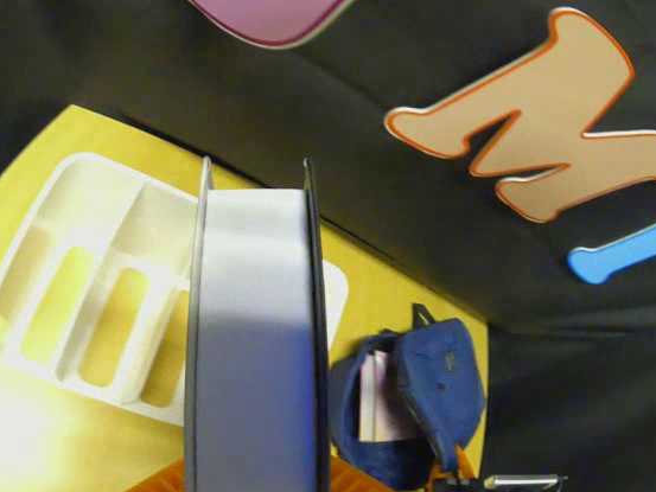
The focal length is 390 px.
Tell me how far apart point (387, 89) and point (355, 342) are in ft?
1.606

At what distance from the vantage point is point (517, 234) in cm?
56.8

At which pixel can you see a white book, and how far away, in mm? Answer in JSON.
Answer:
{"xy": [255, 401], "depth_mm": 95}

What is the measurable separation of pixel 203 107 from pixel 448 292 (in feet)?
2.175

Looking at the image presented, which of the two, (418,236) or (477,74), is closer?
(477,74)

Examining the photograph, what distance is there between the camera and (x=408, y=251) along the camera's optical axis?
72.7 cm

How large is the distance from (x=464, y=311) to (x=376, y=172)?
56.7 centimetres

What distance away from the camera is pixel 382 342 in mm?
637

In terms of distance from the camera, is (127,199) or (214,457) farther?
(127,199)

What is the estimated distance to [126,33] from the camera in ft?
1.135

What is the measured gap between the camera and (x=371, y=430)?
1.665 ft

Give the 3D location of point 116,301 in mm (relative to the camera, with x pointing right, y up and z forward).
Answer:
(-283, -79, 449)

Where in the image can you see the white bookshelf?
[75,294]

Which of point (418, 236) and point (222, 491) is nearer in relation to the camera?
point (222, 491)

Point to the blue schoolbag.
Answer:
(425,395)

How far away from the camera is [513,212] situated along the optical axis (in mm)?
524

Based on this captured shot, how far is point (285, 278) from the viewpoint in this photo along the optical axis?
11.7cm

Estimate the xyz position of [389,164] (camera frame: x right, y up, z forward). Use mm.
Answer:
(85, 127, 503)

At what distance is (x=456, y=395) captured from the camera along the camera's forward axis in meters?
0.636

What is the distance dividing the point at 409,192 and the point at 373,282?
10.85 inches
